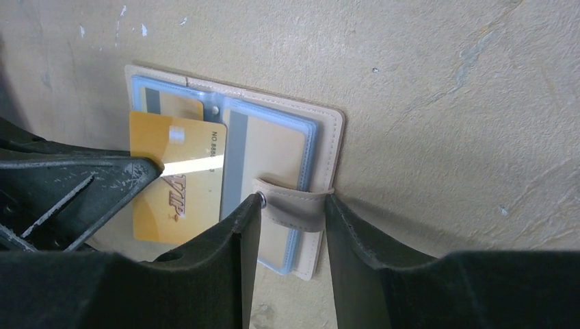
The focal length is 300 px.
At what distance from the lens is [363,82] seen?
13.3 centimetres

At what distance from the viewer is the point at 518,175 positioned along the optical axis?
0.115 meters

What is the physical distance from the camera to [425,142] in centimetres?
12.8

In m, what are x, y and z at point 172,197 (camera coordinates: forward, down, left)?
(0.183, 0.017, 0.076)

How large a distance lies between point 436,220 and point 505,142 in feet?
0.143

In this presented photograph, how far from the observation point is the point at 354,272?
74mm

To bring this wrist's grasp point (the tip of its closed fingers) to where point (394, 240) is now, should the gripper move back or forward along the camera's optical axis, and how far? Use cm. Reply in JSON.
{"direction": "back", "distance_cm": 6.2}

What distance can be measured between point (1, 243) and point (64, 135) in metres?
0.151

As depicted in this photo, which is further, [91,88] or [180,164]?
[91,88]

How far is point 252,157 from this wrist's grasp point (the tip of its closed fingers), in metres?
0.035

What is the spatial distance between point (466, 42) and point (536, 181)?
0.059m

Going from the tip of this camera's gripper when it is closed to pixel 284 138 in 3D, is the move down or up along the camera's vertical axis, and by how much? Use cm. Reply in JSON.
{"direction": "up", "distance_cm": 3.1}

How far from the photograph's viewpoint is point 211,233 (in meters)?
0.094

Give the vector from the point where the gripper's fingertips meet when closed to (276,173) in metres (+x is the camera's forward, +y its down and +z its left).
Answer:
(0.011, -0.013, 0.009)

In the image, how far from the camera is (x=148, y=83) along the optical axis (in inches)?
7.45

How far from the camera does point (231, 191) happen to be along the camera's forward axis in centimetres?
17.7

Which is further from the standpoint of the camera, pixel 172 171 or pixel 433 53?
pixel 172 171

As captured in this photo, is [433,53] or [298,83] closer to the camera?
[433,53]

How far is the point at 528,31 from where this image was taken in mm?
101

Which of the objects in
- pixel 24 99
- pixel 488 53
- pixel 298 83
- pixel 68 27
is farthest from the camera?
pixel 24 99

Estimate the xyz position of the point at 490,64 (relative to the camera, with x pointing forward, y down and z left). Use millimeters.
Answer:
(108, -39, -72)

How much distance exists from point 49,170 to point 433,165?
0.200 meters

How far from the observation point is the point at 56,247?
6.82 inches

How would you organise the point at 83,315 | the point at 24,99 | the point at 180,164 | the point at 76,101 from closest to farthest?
the point at 83,315 → the point at 180,164 → the point at 76,101 → the point at 24,99

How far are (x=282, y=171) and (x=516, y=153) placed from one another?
0.103 metres

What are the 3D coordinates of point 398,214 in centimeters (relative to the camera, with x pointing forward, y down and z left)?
(14.4, 2.2, -5.0)
